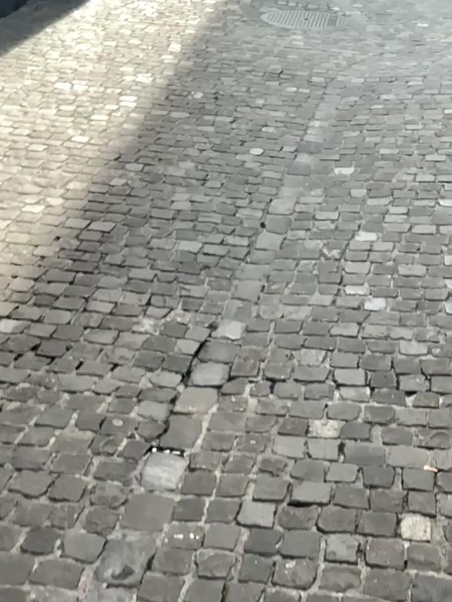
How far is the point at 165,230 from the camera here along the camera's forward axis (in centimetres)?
406

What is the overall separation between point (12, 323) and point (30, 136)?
2003 millimetres

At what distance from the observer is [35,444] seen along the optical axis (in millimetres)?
2685

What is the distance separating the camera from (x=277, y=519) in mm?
2407

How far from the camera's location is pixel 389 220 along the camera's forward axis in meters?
4.11

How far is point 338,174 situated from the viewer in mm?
4606

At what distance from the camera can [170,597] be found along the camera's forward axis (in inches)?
84.7

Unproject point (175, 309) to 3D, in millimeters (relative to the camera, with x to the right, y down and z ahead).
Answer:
(-173, 29, 3437)

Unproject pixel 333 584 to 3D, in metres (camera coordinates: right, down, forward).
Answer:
(0.24, 0.63, 2.18)

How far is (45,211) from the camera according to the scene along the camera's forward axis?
4220 millimetres

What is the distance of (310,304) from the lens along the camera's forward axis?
346 centimetres

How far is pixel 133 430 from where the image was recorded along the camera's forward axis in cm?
276

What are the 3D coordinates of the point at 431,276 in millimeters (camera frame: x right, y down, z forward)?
(753, -89, 3639)
